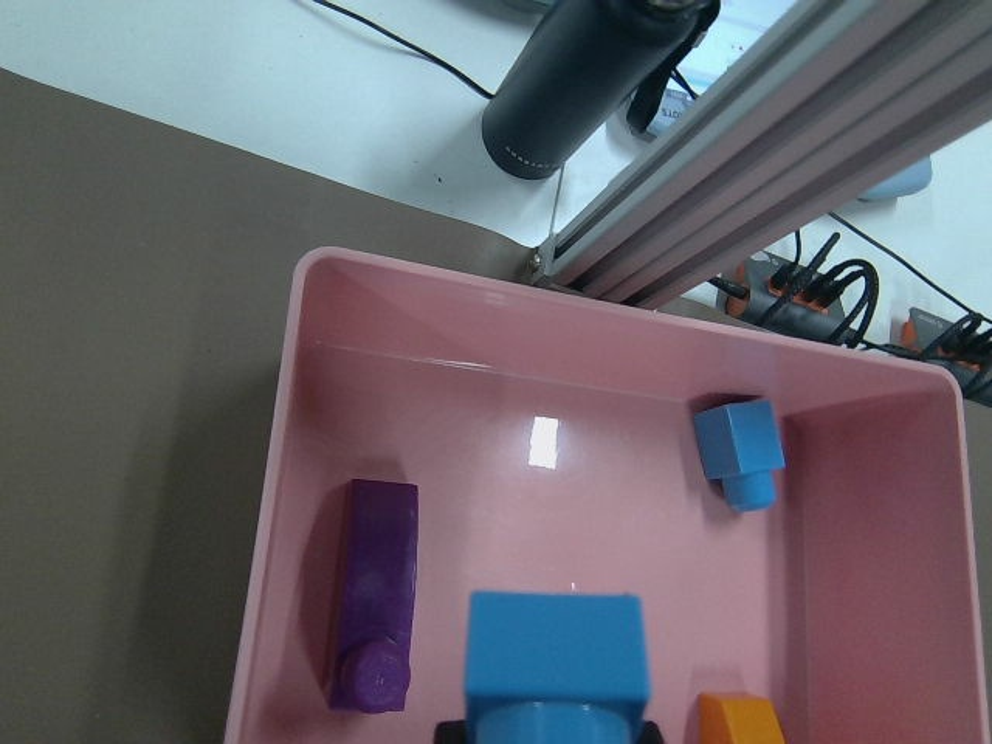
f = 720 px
**The small blue block near (738,440): how wide?**
4.2 centimeters

**the depth at the small blue block near (738,440)?**
39.1 centimeters

